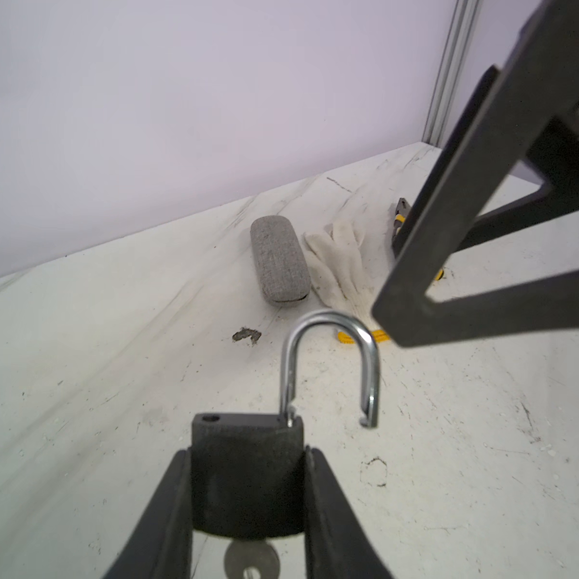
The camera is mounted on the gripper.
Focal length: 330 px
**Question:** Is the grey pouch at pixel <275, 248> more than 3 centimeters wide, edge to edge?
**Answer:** Yes

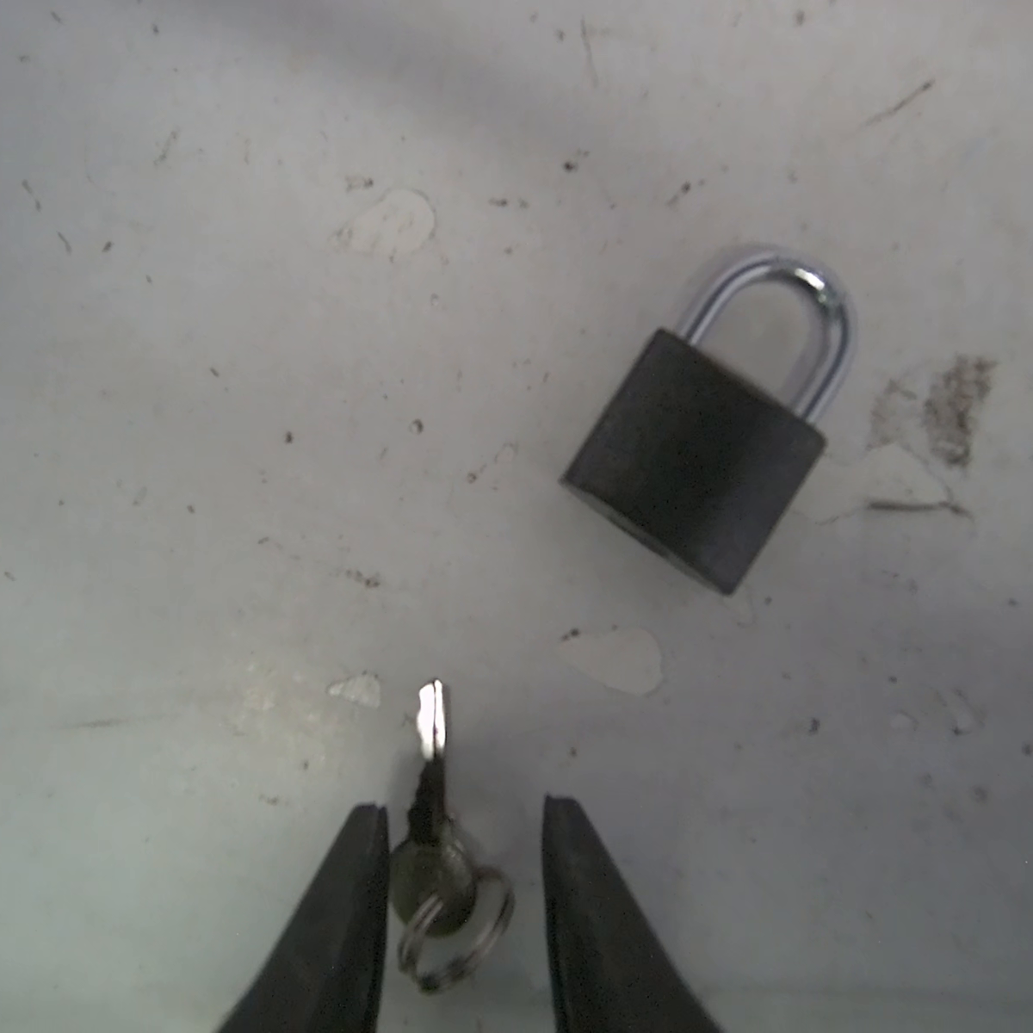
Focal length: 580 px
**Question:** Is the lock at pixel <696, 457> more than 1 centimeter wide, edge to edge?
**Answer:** Yes

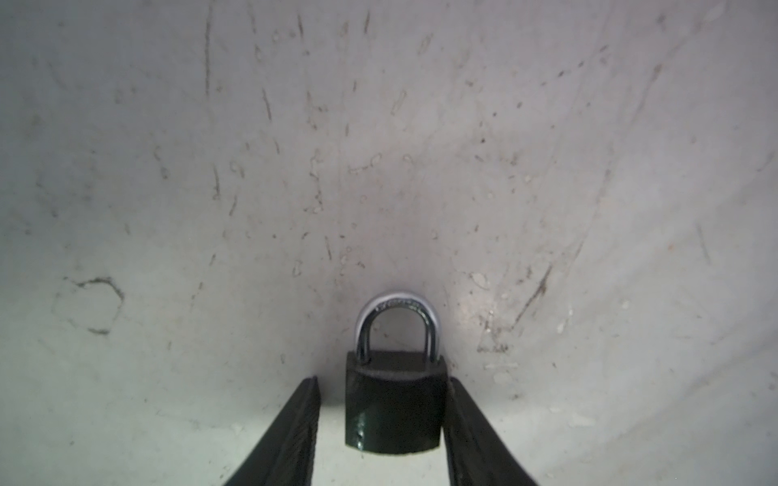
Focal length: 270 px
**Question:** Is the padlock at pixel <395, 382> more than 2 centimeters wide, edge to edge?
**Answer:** Yes

